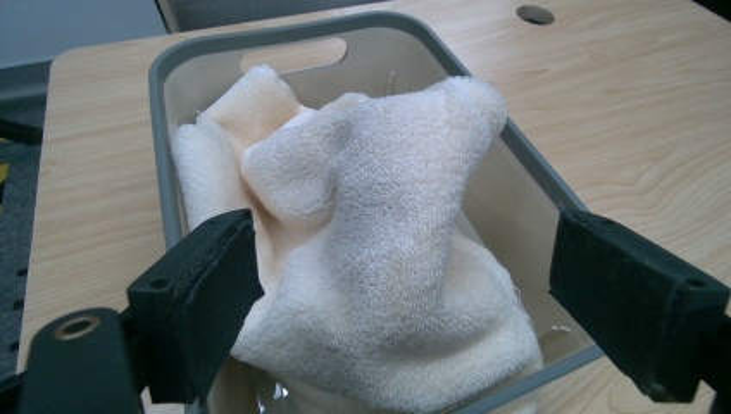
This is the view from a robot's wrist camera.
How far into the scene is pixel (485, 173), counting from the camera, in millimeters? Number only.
245
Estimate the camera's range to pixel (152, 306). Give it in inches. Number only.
2.4
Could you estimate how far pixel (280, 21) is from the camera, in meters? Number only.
0.438
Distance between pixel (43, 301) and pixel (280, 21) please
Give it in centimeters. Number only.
35.9
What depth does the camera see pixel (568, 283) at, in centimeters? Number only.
8.9
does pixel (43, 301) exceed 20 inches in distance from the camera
No
